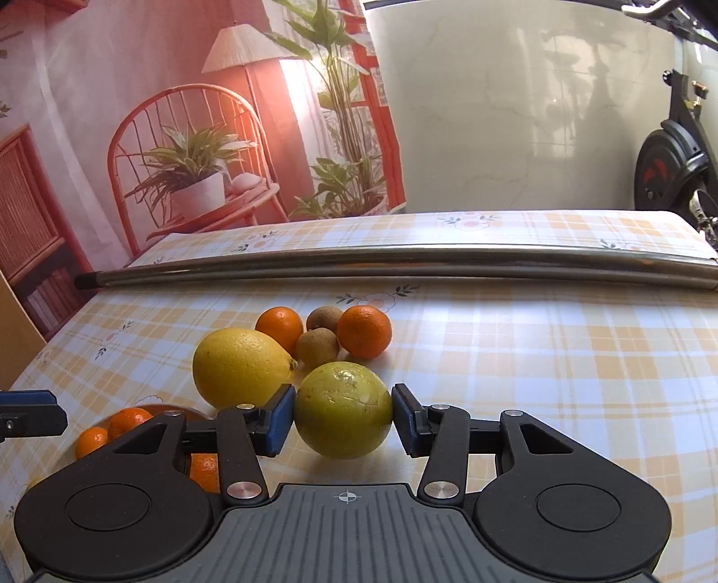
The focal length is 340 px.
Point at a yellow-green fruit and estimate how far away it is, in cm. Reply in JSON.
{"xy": [343, 411], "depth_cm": 11.5}
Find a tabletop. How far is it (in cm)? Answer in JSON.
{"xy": [561, 359], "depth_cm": 17.8}
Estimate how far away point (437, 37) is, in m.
0.87
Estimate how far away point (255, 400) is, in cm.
18.7
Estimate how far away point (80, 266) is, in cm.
57.9
